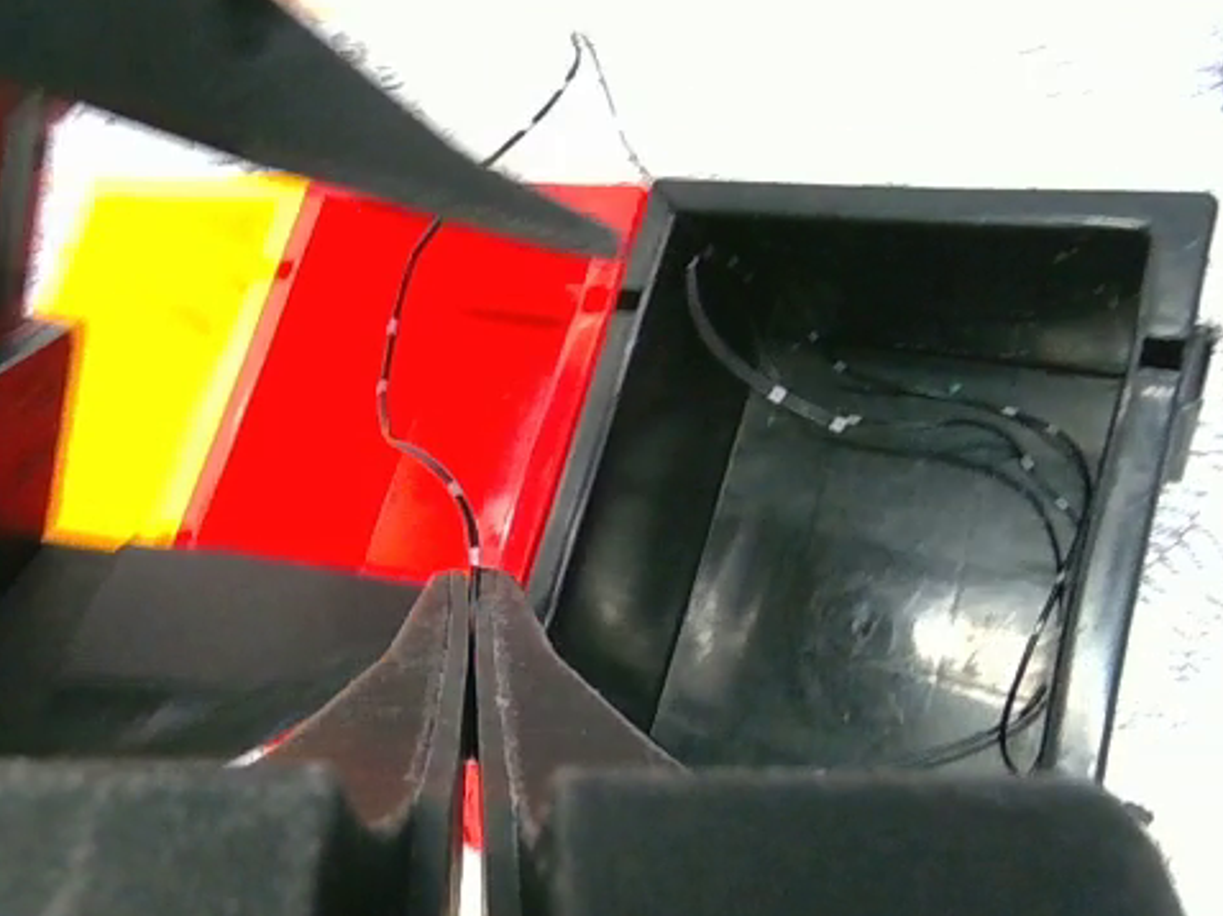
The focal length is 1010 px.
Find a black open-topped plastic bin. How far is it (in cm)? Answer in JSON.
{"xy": [822, 520], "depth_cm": 28.2}
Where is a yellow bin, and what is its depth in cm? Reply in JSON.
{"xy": [167, 267], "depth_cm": 40.8}
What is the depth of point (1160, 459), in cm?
18.0
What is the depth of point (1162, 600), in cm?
23.9
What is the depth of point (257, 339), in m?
0.311
